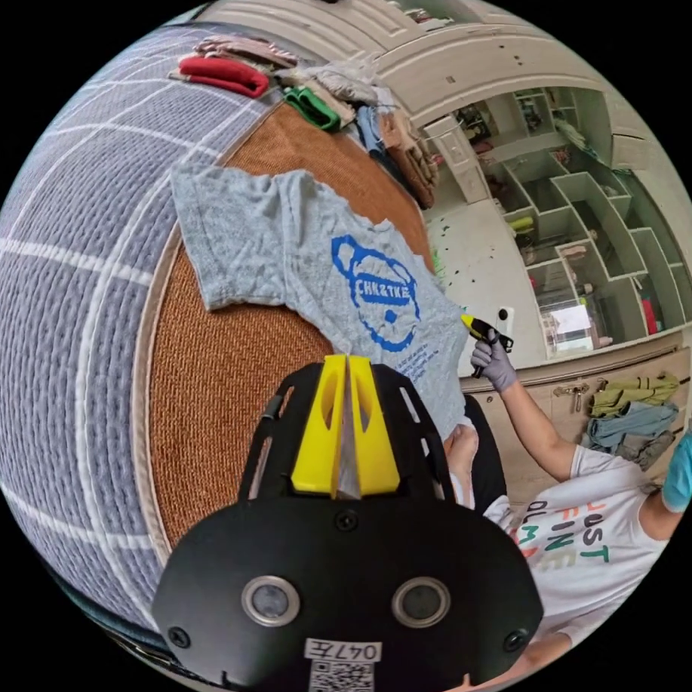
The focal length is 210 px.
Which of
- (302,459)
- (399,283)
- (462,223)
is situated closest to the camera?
(302,459)

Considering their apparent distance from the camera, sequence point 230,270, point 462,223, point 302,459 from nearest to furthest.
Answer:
1. point 302,459
2. point 230,270
3. point 462,223

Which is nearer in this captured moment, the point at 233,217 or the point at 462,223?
the point at 233,217

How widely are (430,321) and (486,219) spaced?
2195 mm

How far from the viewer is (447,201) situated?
2157mm

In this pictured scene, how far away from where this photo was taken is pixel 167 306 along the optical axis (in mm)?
181

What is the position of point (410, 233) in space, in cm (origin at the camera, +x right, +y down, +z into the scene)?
(26.6, -47.3, 80.0)

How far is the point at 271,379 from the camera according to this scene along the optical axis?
264 mm

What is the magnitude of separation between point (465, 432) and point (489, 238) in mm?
2197

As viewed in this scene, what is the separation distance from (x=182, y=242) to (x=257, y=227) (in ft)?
0.384

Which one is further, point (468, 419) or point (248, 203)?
point (468, 419)

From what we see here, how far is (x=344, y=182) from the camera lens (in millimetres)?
522

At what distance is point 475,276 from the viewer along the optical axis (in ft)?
6.308

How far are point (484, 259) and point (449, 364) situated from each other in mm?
1852

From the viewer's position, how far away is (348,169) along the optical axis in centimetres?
55.8

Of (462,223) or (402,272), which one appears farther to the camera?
(462,223)

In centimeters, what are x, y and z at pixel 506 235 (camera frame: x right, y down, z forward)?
(167.6, -118.2, 167.9)

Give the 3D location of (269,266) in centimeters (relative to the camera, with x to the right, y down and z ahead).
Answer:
(-10.8, -11.3, 28.0)

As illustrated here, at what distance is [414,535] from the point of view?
0.040 metres

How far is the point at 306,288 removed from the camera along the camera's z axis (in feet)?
1.076

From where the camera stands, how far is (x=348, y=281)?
1.364 feet

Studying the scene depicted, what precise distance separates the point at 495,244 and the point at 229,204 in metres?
2.478

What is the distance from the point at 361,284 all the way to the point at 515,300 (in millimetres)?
1983
